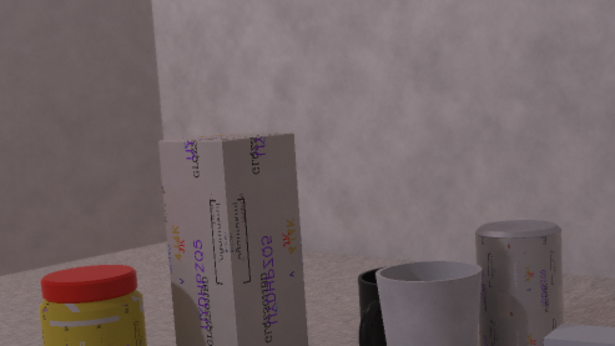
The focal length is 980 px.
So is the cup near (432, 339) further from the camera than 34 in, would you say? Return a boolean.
False
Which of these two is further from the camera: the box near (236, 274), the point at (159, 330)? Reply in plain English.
Farther: the point at (159, 330)
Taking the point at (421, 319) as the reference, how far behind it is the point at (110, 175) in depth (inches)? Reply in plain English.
Roughly 88.4 in.
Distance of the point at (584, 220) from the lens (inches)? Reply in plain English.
It's roughly 44.1 in from the lens.
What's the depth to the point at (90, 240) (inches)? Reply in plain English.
113.2 in from the camera.
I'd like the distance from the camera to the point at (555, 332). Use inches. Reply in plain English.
It's about 25.9 in away.
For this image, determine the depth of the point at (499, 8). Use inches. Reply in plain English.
Around 46.0 in.
